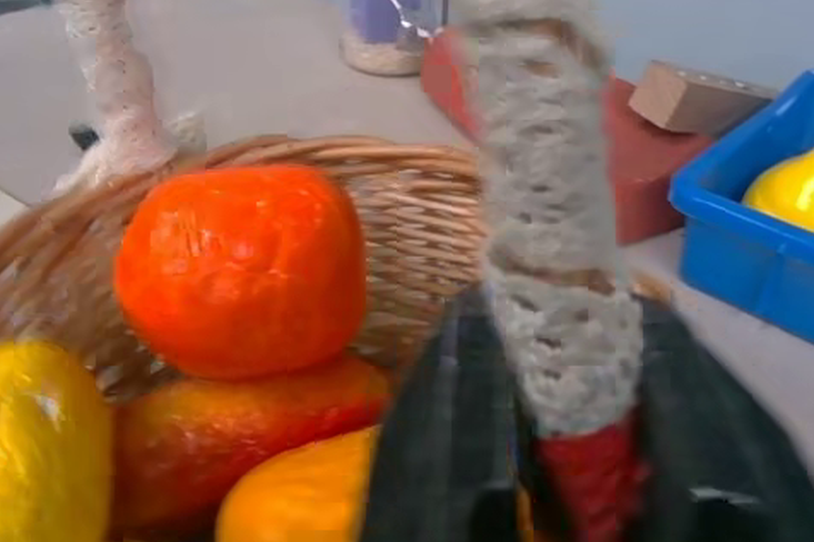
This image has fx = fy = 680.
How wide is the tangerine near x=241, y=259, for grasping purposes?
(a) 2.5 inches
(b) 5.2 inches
(a)
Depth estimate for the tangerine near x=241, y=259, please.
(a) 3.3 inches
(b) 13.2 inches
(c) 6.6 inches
(c)
